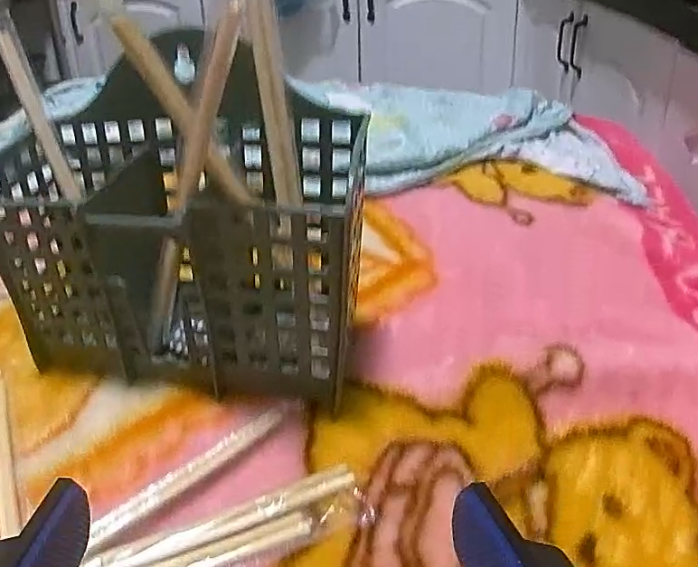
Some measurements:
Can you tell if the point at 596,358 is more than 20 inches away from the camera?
no
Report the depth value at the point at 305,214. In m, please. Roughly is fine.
I'd say 0.20 meters.
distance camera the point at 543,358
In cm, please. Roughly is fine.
It's about 28 centimeters away.
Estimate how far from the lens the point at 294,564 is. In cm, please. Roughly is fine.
19 centimeters or so.
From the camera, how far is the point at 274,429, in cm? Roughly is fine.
The camera is 25 centimeters from the point at 274,429.
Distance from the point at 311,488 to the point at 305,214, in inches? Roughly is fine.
Roughly 4 inches.
